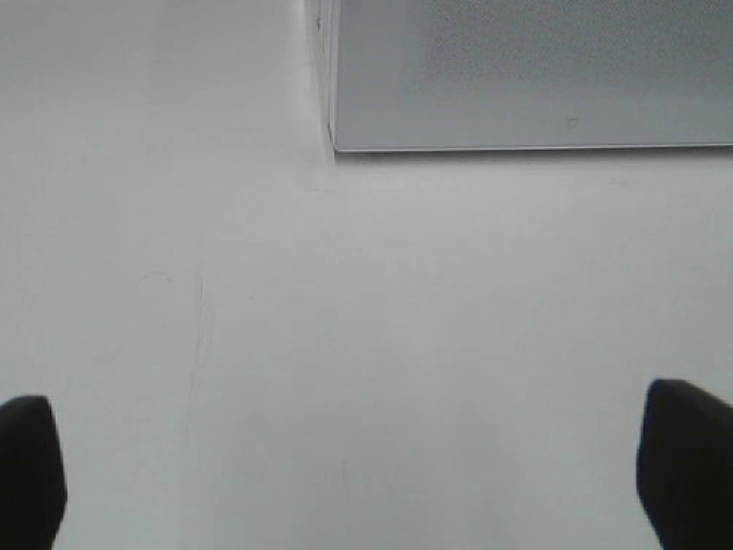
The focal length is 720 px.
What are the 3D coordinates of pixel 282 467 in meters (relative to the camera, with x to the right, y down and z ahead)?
(-0.045, 0.102, 0.385)

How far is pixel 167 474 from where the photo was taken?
0.379 meters

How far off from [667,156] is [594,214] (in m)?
0.094

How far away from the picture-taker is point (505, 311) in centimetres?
45.7

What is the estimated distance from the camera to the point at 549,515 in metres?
0.376

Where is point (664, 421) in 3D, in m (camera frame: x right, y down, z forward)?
(0.046, 0.023, 0.114)

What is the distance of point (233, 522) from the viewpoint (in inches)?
14.35

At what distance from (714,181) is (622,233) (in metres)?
0.098

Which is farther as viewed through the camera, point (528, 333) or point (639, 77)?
point (639, 77)

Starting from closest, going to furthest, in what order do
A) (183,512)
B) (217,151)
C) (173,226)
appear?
(183,512), (173,226), (217,151)

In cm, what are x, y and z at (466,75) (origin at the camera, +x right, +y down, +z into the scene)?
(6.8, -13.5, 49.0)

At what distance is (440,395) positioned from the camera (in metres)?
0.417

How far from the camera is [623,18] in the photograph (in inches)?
18.41

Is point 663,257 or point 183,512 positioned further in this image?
point 663,257

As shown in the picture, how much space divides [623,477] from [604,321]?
10.1 centimetres

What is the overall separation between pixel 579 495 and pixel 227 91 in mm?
406

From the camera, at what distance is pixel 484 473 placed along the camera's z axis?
38.8 cm

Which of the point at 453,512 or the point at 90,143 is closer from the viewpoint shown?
the point at 453,512

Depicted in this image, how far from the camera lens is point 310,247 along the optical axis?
0.486m

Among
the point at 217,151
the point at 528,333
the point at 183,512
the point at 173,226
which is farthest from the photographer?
the point at 217,151

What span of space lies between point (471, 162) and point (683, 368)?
0.210 m

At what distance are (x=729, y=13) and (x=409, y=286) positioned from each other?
0.272 metres

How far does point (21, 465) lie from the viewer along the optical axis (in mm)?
106
